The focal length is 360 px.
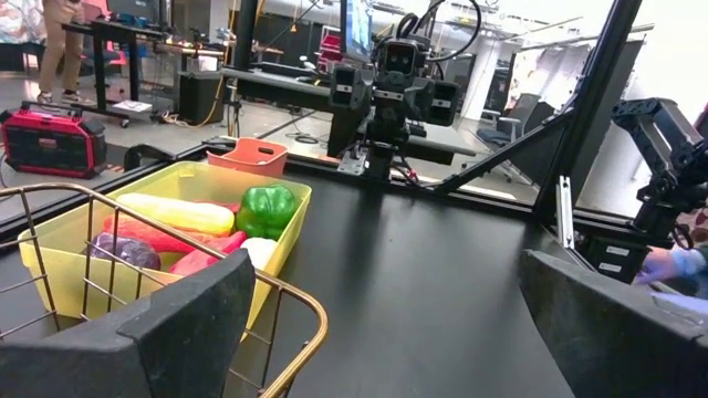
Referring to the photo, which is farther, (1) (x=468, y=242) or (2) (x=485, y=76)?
(2) (x=485, y=76)

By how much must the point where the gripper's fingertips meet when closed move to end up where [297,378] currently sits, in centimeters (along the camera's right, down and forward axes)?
(-5.8, 12.0, 17.2)

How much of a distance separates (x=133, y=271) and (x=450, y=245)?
43.1cm

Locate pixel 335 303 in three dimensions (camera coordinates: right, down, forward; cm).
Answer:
(-2.3, 10.6, 37.7)

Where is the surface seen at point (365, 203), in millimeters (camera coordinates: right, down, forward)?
(15, 3, 653)

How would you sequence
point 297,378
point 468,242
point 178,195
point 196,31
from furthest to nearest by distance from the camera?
point 196,31 → point 468,242 → point 178,195 → point 297,378

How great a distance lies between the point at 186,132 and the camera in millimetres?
3805

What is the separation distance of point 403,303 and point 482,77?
4112 mm

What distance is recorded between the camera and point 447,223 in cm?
64.2

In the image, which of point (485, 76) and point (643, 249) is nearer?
point (643, 249)

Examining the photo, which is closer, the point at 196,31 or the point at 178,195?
the point at 178,195

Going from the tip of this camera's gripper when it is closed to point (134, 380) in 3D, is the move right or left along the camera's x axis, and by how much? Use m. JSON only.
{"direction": "left", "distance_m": 0.046}

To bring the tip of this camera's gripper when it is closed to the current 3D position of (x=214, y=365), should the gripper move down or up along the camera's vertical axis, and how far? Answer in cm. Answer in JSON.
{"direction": "down", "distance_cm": 1.8}

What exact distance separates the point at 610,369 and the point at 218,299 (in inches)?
3.39

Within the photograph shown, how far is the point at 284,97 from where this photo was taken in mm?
1067

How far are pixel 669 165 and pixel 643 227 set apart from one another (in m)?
0.15

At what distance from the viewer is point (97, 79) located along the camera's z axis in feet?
11.83

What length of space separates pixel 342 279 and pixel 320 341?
268 mm

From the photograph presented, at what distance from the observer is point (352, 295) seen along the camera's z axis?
39.5cm

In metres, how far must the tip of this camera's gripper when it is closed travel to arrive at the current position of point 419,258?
0.40

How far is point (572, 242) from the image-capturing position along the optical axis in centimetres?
66.3

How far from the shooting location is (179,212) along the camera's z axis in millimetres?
399

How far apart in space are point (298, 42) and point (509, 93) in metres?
2.56

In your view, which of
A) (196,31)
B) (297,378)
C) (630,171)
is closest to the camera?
(297,378)

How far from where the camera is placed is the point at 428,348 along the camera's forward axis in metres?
0.34

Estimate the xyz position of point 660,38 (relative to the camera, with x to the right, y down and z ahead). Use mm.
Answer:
(2948, -1597, 3443)

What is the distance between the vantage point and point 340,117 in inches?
40.89
